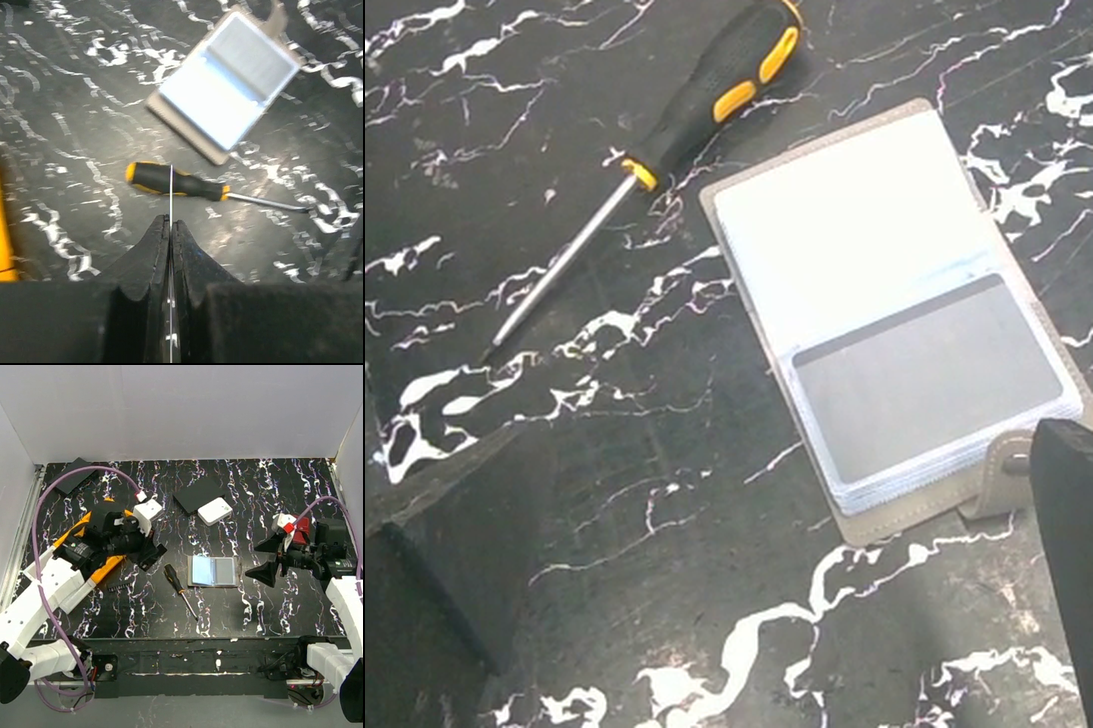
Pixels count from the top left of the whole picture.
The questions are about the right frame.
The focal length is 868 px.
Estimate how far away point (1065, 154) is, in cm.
35.8
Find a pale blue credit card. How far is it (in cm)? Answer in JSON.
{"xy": [842, 218], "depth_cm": 33.7}
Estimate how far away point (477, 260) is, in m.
0.373
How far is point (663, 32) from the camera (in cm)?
40.9
